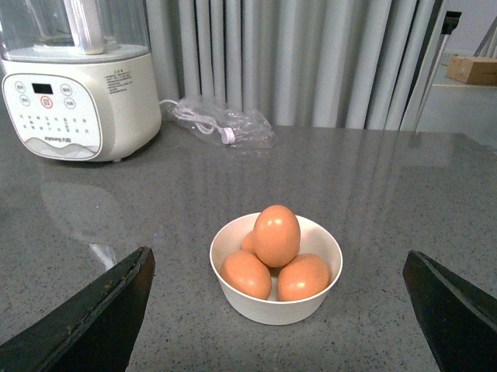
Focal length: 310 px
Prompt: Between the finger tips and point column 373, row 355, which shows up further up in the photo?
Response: The finger tips.

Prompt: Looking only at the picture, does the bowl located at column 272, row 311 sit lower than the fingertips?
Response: Yes.

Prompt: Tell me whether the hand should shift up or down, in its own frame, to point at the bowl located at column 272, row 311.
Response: Down.

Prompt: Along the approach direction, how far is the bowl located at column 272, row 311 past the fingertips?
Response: 89 mm.

